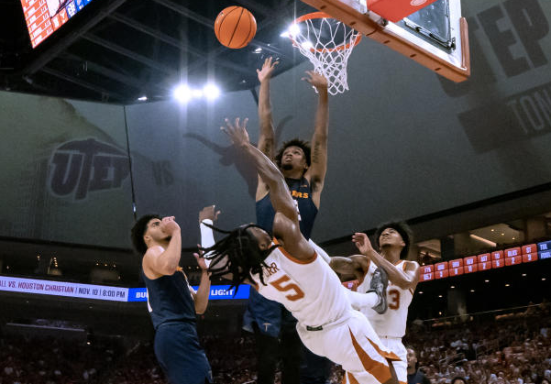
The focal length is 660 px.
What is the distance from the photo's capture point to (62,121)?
81.3 feet

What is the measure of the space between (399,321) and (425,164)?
1577 cm

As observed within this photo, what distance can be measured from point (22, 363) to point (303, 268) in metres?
28.1

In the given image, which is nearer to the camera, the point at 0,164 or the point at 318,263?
the point at 318,263

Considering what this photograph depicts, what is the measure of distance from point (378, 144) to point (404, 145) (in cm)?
82

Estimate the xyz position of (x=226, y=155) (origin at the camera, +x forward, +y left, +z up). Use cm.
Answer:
(2324, 167, 126)

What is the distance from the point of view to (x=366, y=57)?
1819 centimetres

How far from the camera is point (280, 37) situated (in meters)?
18.5

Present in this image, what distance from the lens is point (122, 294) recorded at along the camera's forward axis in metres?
29.3

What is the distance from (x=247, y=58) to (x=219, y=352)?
1412 cm

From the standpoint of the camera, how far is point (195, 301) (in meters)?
4.79

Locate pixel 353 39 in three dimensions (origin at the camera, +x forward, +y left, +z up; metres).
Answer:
(7.60, -0.90, 1.74)

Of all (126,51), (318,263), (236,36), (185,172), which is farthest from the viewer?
(185,172)

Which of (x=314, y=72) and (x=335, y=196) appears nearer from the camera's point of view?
(x=314, y=72)

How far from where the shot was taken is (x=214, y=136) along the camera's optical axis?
2329cm

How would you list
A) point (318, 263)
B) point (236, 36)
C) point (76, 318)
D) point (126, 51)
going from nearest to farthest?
point (318, 263) → point (236, 36) → point (126, 51) → point (76, 318)

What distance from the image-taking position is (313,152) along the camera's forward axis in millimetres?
4943

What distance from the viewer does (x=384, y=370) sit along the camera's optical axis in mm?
3645

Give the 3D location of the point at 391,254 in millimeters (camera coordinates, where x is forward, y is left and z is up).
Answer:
(4999, -901, -482)

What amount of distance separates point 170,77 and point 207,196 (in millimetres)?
5503

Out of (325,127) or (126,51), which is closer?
(325,127)

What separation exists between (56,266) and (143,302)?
15.5ft

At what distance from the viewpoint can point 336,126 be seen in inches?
792
